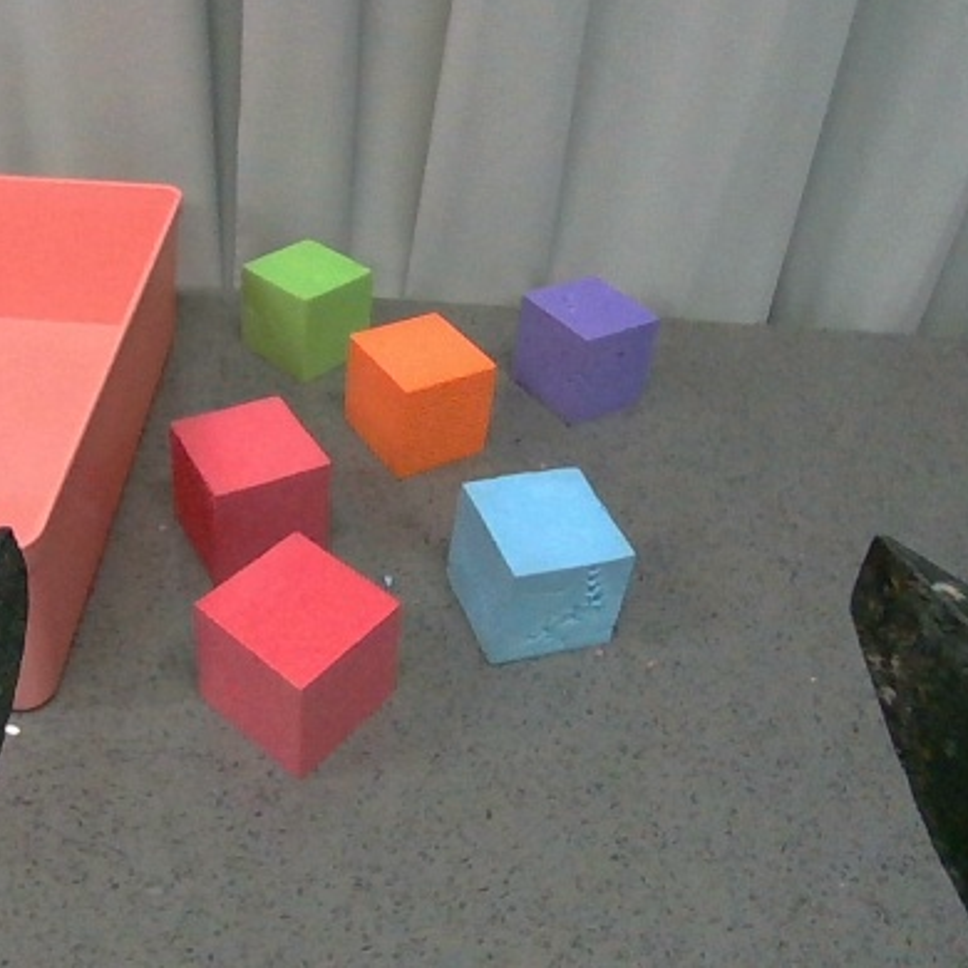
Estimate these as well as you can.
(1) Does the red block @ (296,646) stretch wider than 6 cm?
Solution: yes
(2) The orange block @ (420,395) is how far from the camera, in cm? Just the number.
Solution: 52.7
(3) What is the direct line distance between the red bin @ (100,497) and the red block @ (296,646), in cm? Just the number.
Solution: 14.1
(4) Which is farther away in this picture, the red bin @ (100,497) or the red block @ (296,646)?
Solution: red bin
